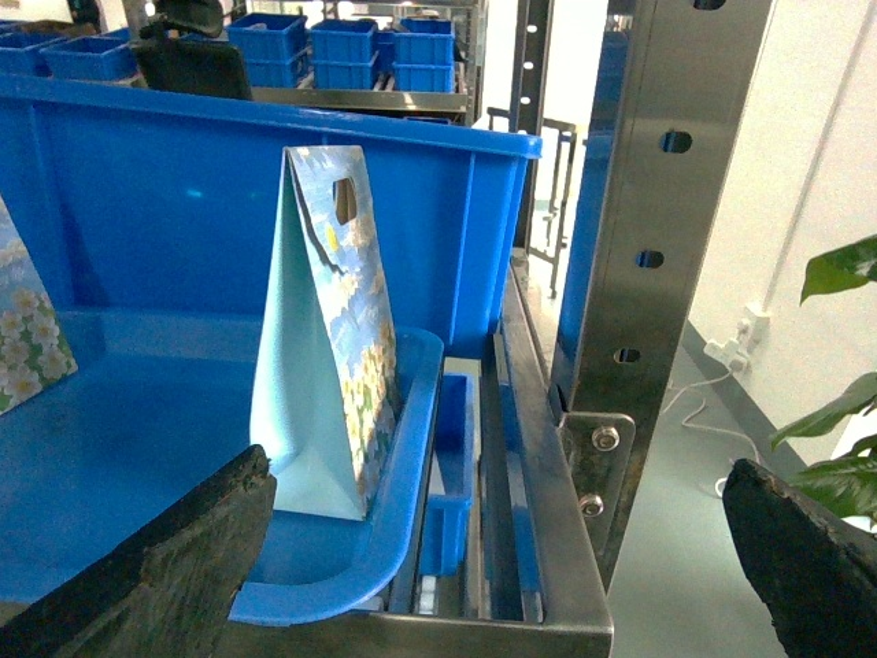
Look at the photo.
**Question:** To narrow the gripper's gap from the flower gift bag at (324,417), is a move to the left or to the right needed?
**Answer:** left

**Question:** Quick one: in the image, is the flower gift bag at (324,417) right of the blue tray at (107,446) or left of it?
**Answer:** right

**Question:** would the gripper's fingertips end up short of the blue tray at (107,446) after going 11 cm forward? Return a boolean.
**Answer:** true

